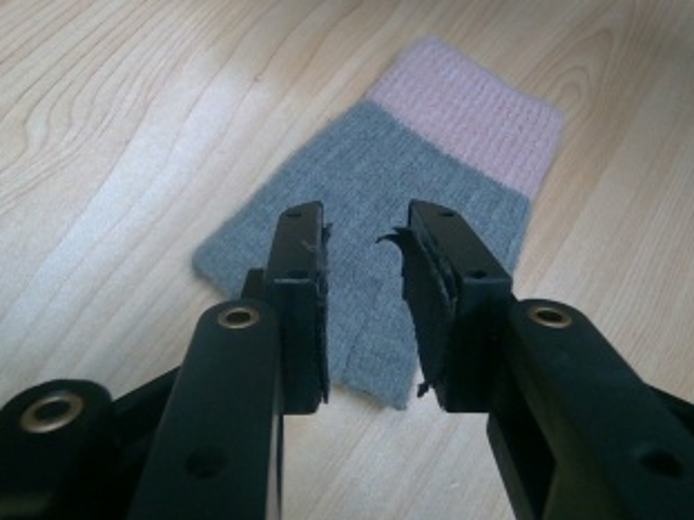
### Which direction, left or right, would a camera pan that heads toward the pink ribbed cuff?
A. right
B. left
A

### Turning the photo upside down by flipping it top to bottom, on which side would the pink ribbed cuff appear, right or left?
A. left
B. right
B

